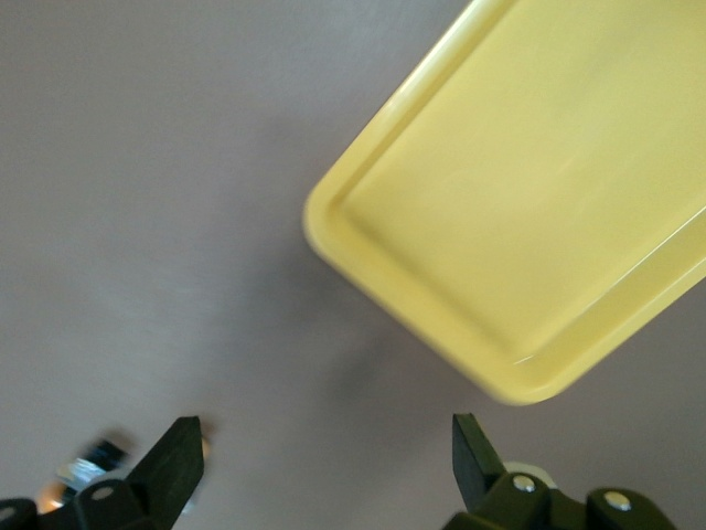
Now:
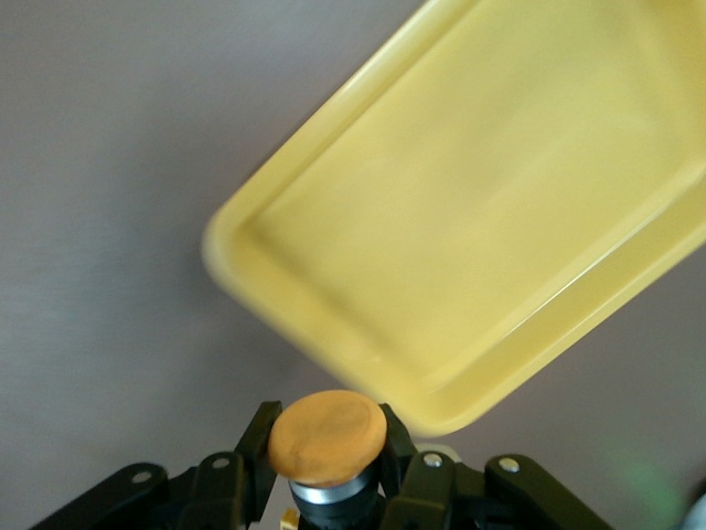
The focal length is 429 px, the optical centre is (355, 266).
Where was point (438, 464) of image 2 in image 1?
on the gripper
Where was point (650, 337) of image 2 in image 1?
out of view
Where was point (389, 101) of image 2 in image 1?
[467, 69]
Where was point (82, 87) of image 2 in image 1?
[216, 98]
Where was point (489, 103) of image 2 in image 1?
[564, 55]
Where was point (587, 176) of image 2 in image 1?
[681, 112]
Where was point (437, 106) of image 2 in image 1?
[513, 67]
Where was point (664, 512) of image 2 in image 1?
out of view
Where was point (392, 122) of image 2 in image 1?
[471, 88]
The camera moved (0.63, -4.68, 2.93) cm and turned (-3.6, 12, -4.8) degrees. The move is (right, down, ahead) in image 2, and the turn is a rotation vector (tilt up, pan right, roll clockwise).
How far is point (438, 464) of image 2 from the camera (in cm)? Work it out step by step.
Match in image 1: it moves with the camera, so can't triangulate
Depth ≈ 11.5 cm
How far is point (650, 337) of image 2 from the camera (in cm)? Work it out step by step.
Match in image 1: out of view, so can't triangulate
Depth ≈ 38.2 cm
